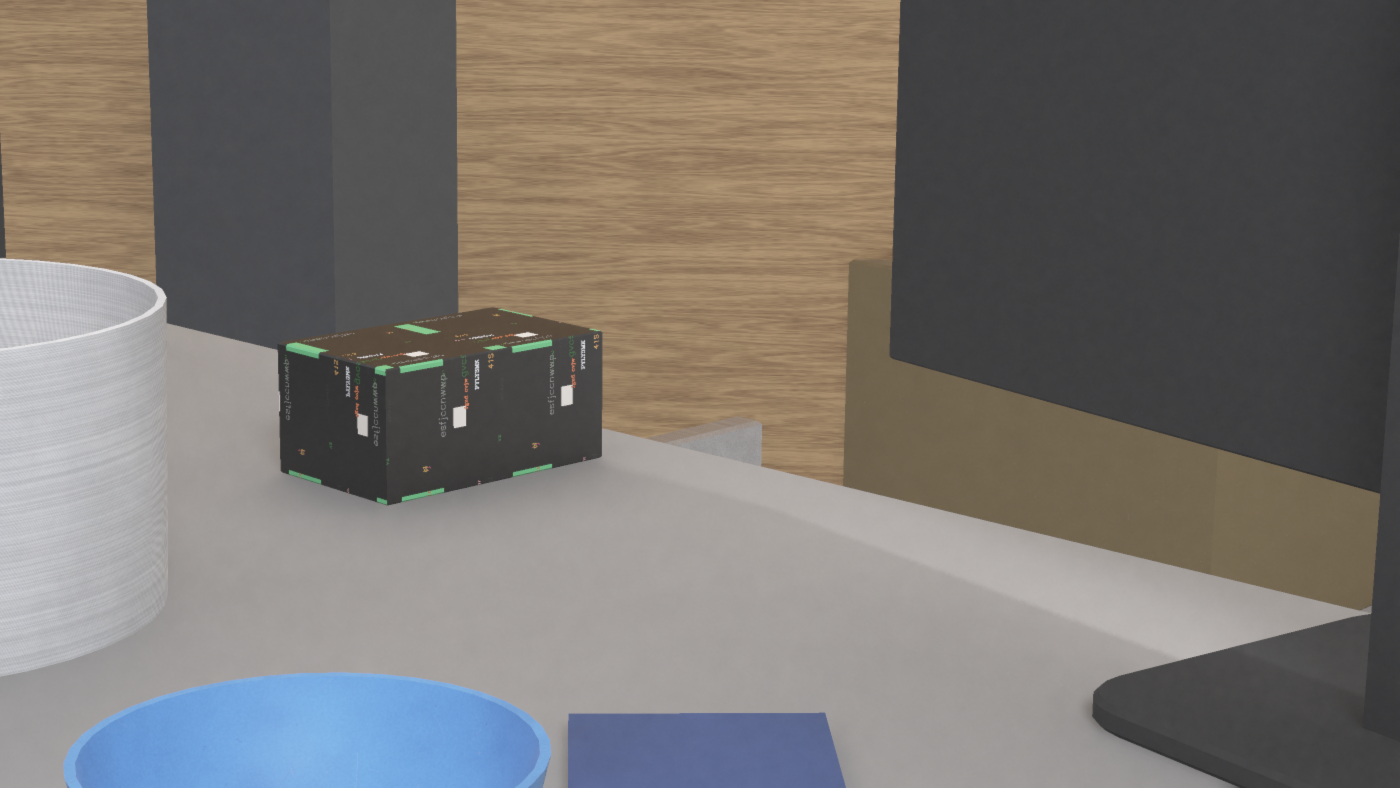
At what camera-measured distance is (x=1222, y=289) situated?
0.89m

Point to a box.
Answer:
(439,403)

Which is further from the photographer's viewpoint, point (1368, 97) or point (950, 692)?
point (950, 692)

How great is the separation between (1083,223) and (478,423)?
31.8cm

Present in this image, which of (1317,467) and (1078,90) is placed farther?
(1078,90)

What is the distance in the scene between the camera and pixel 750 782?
784 mm

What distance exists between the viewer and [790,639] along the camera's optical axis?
0.94 metres

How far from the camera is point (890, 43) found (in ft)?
11.35

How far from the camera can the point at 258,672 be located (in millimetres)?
896

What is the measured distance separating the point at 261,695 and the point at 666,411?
111.62 inches

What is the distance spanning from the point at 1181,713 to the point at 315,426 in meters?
0.45

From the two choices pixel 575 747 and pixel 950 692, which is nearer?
pixel 575 747

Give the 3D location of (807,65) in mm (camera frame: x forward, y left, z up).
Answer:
(3468, -145, 443)

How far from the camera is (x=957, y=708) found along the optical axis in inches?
34.24

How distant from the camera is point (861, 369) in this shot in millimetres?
3536

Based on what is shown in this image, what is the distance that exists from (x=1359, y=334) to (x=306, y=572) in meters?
0.42

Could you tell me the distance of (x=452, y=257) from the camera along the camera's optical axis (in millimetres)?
2744

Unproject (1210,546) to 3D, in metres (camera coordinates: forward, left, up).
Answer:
(3.193, -0.634, -0.189)
